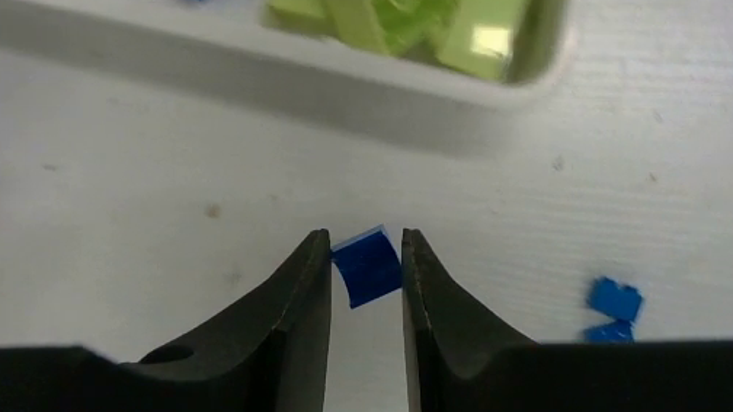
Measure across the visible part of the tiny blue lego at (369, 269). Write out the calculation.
True size ~ 1.7 cm
Edge pixels: (355, 238), (381, 296)
Size in pixels = sqrt((381 - 355)**2 + (296 - 238)**2) = 64 px
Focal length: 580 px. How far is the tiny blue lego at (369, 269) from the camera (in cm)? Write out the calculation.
Distance from the camera = focal length * true size / size in pixels = 580 * 1.7 / 64 = 15.4 cm
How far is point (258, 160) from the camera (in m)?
0.217
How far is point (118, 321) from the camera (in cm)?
22.5
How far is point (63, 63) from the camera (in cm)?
22.6
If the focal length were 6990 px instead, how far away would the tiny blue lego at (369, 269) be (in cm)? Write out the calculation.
Distance from the camera = focal length * true size / size in pixels = 6990 * 1.7 / 64 = 185.7 cm
